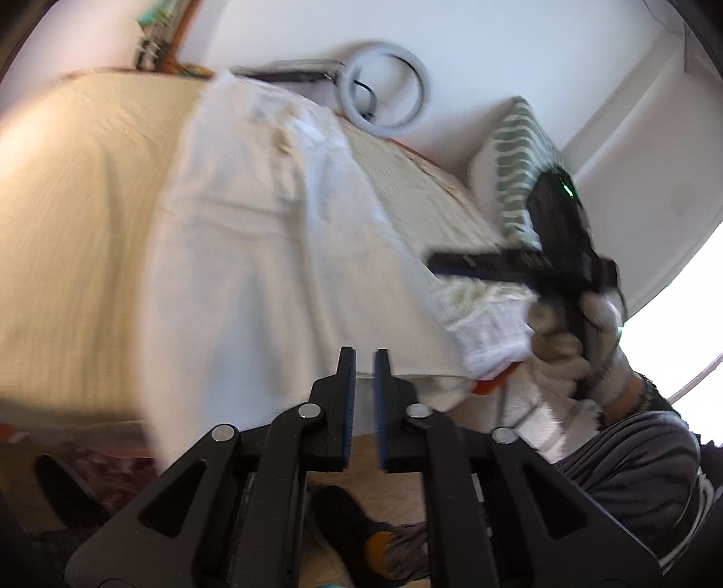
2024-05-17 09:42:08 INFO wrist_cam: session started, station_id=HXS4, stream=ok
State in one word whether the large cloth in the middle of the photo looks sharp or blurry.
Blurry
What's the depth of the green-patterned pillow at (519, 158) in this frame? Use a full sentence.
The distance between the lens and the green-patterned pillow at (519, 158) is 70.3 cm.
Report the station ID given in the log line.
Station ID HXS4
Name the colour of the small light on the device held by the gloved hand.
The small light is green.
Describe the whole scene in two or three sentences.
A long white piece of clothing or cloth is spread over a bed with a yellowish cover, and its near end hangs over the edge. A person on the right, wearing a pale glove, holds a black device, and a patterned pillow and a pale ring-shaped object are further back. Black gripper jaws reach in from the bottom of the view.
